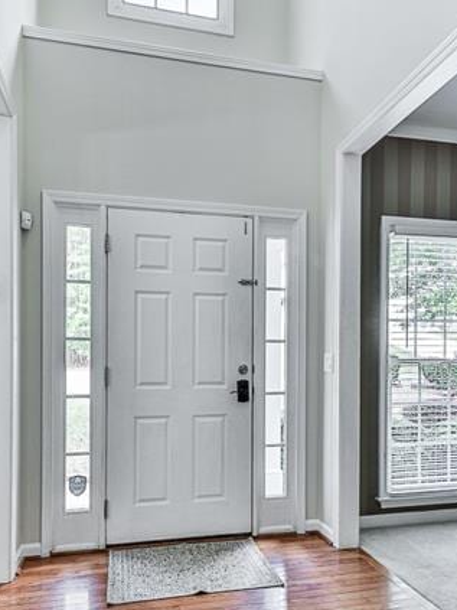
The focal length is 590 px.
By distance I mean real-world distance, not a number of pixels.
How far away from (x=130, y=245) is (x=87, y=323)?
1.73 ft

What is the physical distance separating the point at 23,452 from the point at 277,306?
5.71 feet

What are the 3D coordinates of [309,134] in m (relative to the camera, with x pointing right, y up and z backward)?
(0.52, 1.10, -3.85)

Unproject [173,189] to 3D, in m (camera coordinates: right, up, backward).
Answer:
(-0.33, 0.70, -3.59)

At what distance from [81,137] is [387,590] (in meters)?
2.96

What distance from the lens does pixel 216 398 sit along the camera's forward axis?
3646mm

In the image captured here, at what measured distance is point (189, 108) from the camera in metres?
3.64

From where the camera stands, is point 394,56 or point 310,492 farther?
point 310,492

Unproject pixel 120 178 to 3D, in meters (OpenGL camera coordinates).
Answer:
(-0.64, 0.75, -3.52)

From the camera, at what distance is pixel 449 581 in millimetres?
3071

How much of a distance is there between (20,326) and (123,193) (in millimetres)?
970

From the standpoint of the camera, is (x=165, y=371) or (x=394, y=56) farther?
(x=165, y=371)

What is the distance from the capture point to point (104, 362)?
347 cm

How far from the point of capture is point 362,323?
4020mm

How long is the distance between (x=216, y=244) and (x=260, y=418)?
44.2 inches

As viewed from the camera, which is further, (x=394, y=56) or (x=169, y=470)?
(x=169, y=470)

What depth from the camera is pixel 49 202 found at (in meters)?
3.41

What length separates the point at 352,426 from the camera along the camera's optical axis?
3491 mm

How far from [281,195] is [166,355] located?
1249 millimetres

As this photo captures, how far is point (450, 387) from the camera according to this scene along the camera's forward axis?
422 centimetres

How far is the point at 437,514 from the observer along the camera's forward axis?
412 cm
